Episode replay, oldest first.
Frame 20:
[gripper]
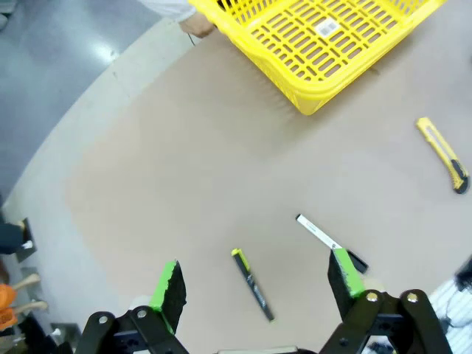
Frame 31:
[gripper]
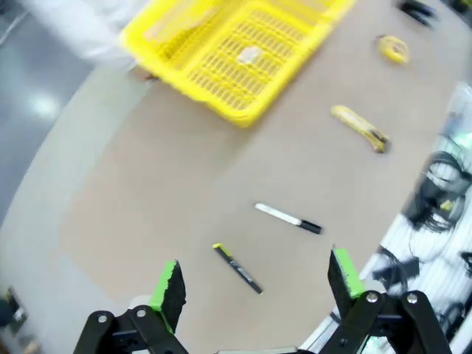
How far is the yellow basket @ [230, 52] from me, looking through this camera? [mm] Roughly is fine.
530 mm
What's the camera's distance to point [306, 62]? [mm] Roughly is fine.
521 mm
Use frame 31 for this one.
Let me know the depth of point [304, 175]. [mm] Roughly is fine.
502 mm
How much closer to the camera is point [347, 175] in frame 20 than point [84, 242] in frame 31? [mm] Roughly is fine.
154 mm
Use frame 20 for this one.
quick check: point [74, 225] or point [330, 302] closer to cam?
Point [330, 302]
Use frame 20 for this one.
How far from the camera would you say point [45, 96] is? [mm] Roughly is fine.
1680 mm
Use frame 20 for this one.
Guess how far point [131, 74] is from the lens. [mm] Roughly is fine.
1521 mm
